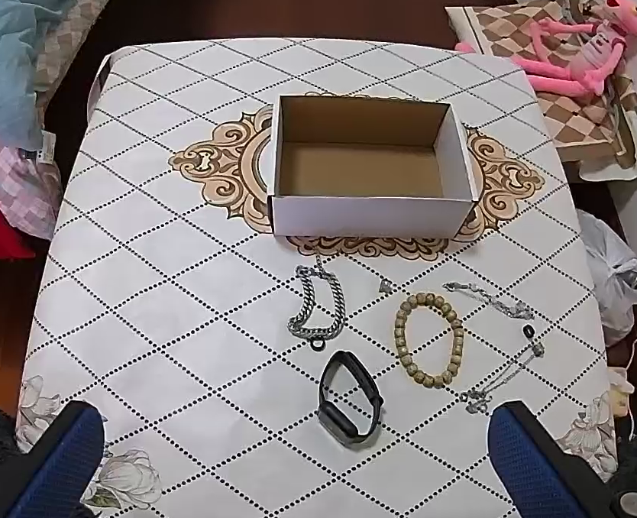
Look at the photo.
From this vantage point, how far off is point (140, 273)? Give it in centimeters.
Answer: 41.8 cm.
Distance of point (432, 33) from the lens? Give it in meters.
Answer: 1.295 m.
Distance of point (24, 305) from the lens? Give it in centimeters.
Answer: 84.6 cm.
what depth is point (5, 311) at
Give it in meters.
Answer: 0.835 m.
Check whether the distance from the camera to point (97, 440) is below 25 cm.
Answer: Yes.
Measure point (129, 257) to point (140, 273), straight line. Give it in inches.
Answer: 0.9 in.
